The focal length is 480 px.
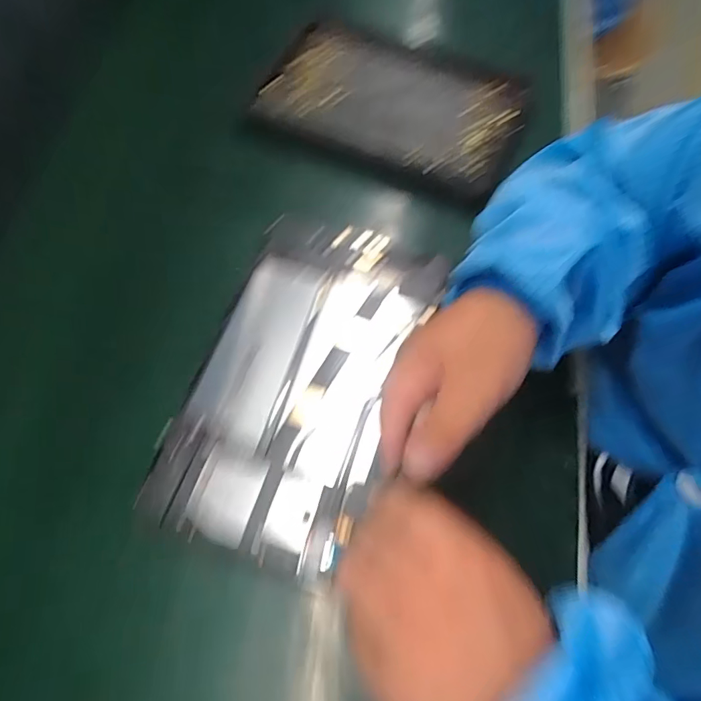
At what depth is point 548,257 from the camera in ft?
0.787

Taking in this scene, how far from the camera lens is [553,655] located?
17.0 cm

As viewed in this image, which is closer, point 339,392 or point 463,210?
point 339,392

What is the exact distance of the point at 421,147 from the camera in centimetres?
43.3

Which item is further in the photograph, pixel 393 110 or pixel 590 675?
pixel 393 110

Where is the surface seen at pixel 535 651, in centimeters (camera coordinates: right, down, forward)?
(6.7, 10.8, 17.1)

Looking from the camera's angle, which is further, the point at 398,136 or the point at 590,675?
the point at 398,136

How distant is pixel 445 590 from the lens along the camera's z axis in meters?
0.183

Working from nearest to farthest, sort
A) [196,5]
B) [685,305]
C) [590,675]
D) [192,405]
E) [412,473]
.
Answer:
[590,675] → [412,473] → [685,305] → [192,405] → [196,5]

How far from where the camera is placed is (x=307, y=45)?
0.478 metres

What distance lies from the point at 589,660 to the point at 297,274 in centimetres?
29.5

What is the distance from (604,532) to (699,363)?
128 mm

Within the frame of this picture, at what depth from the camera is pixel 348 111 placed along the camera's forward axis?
44.3 centimetres

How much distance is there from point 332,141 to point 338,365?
22.8 centimetres

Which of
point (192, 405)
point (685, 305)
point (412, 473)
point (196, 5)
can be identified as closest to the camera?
point (412, 473)

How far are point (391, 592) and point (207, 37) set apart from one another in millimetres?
1054

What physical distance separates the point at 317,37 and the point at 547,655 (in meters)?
0.539

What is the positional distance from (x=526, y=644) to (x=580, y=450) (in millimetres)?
206

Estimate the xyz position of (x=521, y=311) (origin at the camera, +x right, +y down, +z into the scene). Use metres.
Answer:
(0.087, -0.020, 0.241)

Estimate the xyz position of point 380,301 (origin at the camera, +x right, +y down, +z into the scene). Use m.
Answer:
(0.023, -0.037, 0.360)

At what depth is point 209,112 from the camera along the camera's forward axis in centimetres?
86.6

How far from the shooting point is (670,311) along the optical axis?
0.258 meters

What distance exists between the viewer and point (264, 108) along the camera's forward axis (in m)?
0.451
